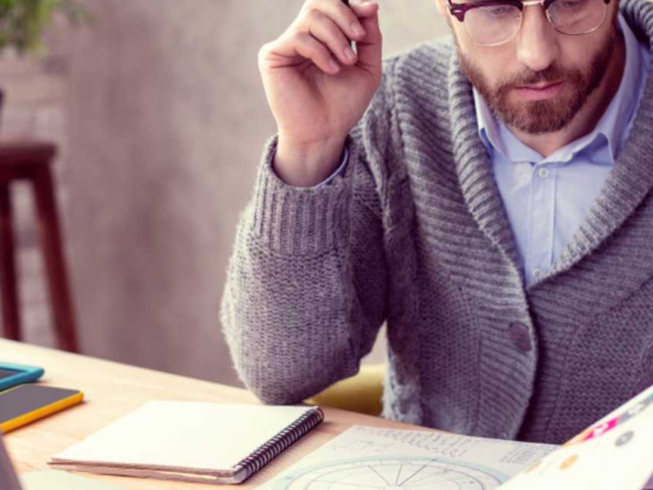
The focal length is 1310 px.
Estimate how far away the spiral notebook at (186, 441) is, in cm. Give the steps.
Endpoints: (49, 464), (323, 414)
Physical span ≈ 23.5 cm
Span in the image = √((323 − 49)² + (464 − 414)²) = 279 px
Depth = focal length × physical span ÷ span in the image = 1310 × 23.5 ÷ 279 = 110.3 cm
